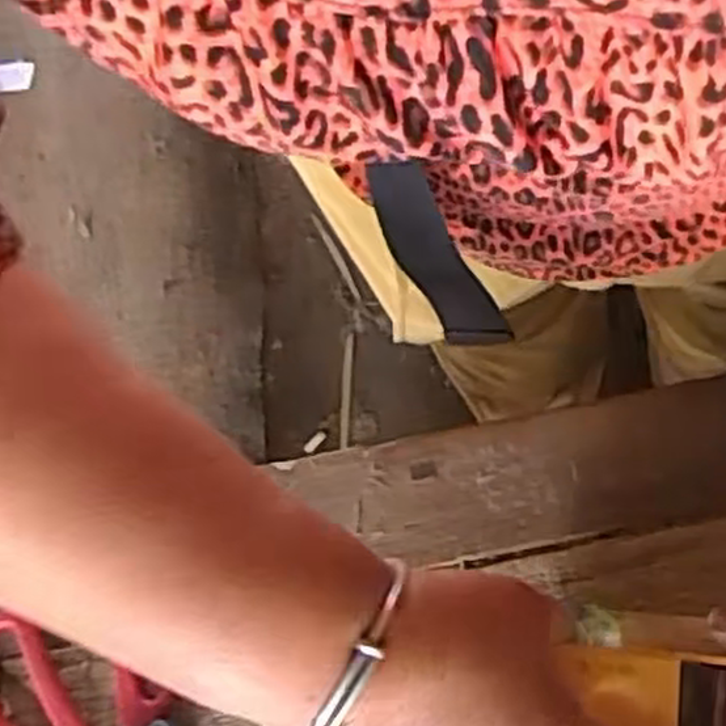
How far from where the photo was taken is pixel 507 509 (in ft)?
1.919

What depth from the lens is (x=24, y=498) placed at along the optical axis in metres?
0.270

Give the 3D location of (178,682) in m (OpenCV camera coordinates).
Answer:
(-0.053, 0.094, 0.285)

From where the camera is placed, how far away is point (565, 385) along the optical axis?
839mm

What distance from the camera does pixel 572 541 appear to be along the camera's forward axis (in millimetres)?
574

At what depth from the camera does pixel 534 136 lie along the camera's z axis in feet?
0.820

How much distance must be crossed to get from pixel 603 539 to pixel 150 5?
43.4 centimetres

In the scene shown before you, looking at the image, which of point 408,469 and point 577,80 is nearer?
point 577,80

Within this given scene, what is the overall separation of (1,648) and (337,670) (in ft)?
1.280

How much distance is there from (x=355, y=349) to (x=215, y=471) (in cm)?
109.0

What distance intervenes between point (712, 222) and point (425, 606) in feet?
0.719

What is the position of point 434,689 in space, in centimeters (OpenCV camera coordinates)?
(2.2, 10.0, 28.5)

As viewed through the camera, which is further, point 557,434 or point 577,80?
point 557,434

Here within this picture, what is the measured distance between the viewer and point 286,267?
1454 mm

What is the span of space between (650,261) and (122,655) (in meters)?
0.281

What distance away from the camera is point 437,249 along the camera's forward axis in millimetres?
347

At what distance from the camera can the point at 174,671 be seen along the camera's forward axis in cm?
28.4

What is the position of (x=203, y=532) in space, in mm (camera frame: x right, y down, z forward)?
(-43, 48, 277)

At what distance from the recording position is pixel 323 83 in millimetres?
246

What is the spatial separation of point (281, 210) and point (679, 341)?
0.911 metres
